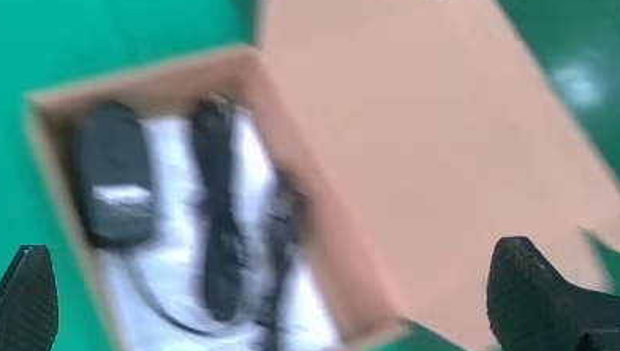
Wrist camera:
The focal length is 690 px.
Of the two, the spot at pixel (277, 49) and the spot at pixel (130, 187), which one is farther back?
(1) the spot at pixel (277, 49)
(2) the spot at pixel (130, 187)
(1) the spot at pixel (277, 49)
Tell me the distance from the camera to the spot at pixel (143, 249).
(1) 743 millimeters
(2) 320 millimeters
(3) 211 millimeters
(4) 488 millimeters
(4) 488 millimeters
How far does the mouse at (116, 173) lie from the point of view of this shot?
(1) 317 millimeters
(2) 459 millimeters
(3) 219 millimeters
(2) 459 millimeters
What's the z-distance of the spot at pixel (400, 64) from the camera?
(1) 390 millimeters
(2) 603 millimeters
(2) 603 millimeters
